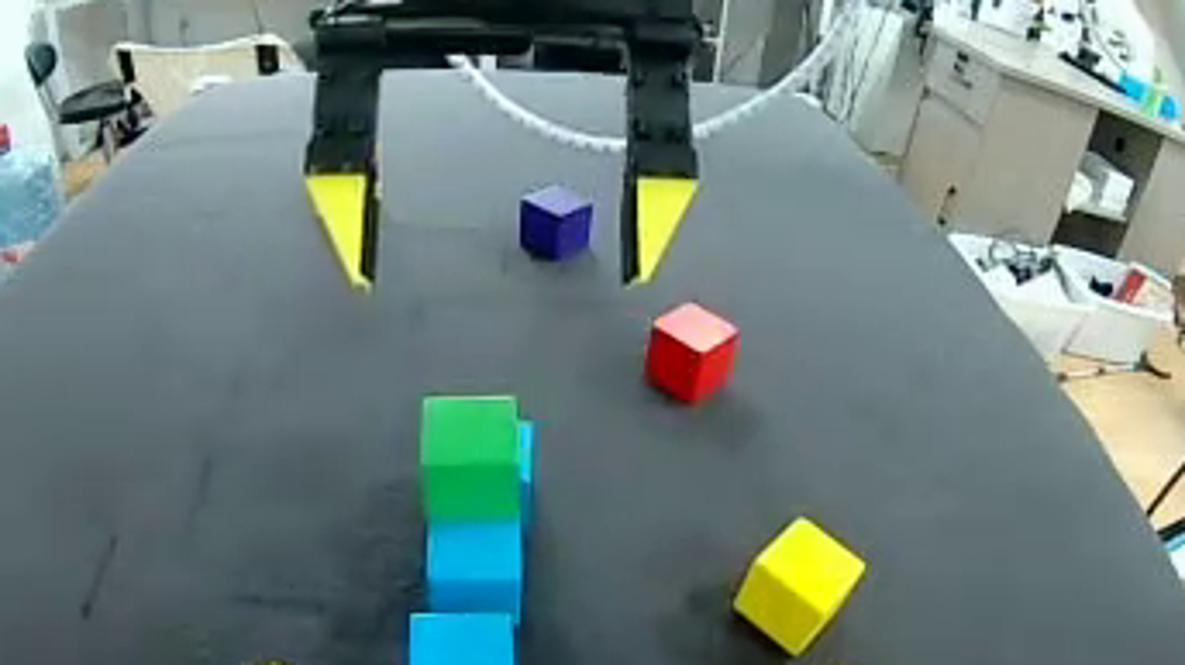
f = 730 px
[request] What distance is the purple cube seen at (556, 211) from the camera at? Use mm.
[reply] 403 millimetres.
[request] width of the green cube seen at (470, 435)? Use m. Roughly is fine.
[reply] 0.03 metres.
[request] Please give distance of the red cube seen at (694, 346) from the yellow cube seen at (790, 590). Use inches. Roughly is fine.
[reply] 5 inches.
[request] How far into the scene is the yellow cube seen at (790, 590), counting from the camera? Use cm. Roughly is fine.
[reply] 23 centimetres.
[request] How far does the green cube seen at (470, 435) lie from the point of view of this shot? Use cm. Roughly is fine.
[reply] 23 centimetres.
